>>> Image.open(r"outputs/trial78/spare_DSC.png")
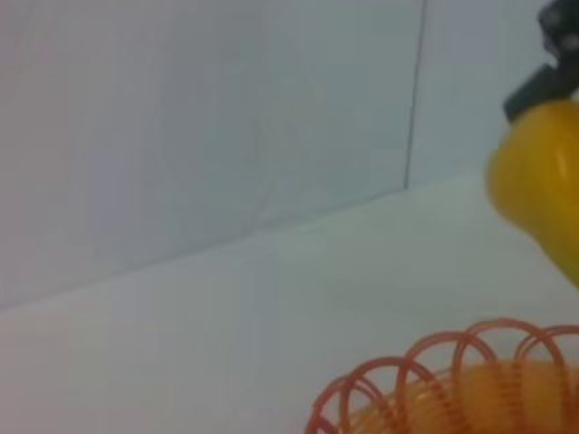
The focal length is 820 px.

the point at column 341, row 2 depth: 547 mm
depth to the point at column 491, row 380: 324 mm
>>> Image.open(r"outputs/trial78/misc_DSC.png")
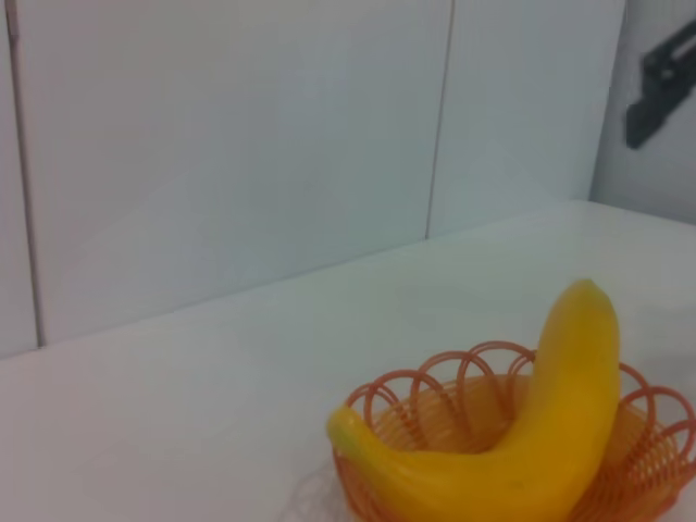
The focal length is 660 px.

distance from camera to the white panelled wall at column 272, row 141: 494 mm
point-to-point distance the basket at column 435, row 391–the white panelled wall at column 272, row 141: 254 mm
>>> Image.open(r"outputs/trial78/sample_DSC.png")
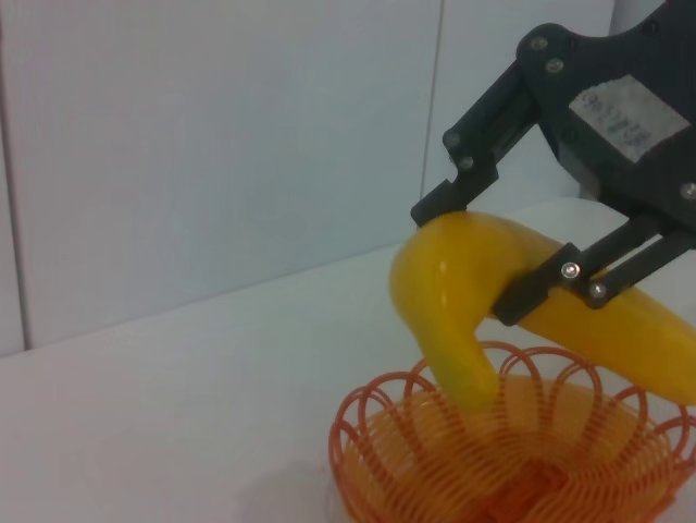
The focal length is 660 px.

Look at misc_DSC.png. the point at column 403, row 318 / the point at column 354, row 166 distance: 148 mm
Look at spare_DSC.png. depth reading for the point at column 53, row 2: 407 mm
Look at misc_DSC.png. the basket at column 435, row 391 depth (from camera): 314 mm
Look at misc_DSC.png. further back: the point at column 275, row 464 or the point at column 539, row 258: the point at column 539, row 258
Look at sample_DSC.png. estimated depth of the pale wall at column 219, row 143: 465 mm
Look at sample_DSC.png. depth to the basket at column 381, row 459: 280 mm
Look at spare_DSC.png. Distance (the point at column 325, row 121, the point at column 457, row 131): 170 mm
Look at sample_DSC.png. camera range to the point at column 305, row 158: 528 mm
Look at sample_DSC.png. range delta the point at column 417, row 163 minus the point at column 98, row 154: 230 mm
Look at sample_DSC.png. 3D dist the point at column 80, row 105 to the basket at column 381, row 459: 265 mm
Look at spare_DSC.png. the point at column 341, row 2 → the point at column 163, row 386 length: 293 mm
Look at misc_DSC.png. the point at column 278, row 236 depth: 528 mm
